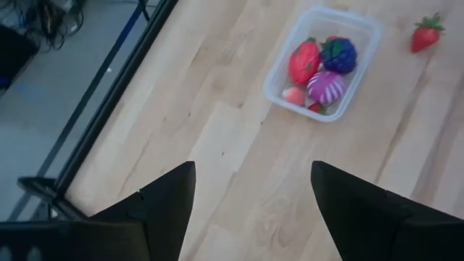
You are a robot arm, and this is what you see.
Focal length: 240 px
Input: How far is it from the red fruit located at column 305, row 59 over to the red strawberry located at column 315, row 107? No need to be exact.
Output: 75 mm
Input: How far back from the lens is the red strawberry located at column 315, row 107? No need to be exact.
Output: 361 mm
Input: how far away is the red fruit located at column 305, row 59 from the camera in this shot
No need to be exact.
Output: 356 mm
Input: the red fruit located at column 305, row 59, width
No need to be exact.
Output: 61 mm
